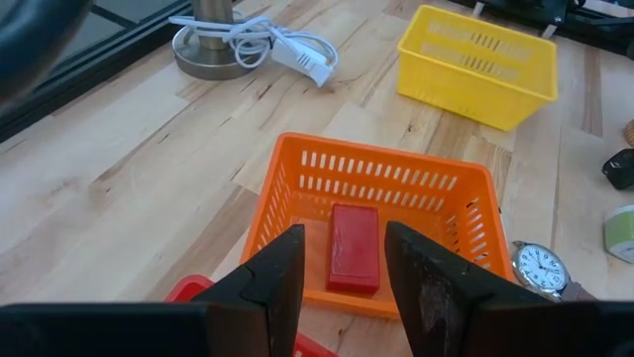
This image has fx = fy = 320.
Which way, left or right, should the red block at (353, 274) be dragged across the image to reach the watch at (540, 271)?
=> right
Is the end effector's horizontal position to the left of the orange basket at (430, 192)?
=> yes
relative to the orange basket at (430, 192), is the red block at (353, 274) down or up in the photo
=> down
In the image, to move the watch at (540, 271) to the orange basket at (430, 192), is the direction down or up?
=> up
